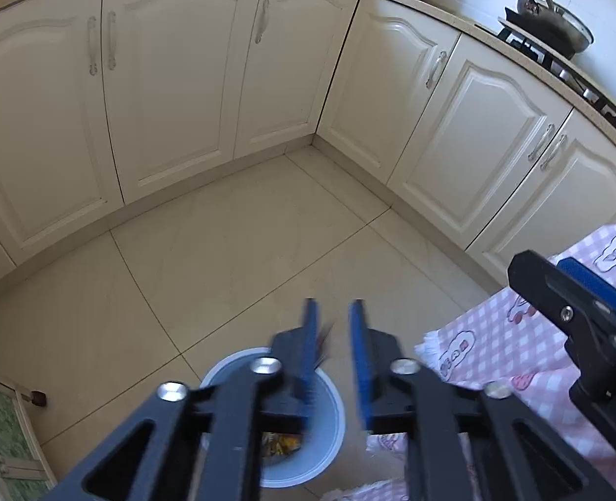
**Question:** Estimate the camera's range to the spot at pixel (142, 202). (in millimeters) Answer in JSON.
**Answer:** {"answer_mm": 869}

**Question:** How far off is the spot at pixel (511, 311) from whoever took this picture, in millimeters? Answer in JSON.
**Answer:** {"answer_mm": 324}

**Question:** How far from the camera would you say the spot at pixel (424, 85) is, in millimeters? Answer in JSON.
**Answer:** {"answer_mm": 839}

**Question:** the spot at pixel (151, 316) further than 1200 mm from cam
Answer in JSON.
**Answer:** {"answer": false}

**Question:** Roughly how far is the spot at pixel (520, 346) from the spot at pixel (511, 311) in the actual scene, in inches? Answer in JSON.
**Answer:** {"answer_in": 2.5}

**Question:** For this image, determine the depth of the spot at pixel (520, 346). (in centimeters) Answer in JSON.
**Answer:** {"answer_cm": 27.2}

